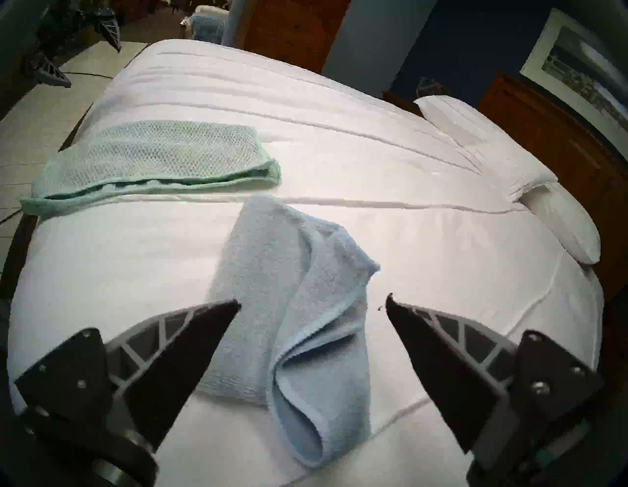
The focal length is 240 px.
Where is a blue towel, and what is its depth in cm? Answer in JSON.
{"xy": [296, 305], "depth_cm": 14.6}
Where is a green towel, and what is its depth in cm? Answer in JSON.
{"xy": [152, 153], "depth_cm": 23.2}
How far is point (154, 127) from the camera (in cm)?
26.5
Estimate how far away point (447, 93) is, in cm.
175.0
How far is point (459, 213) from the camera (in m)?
0.43
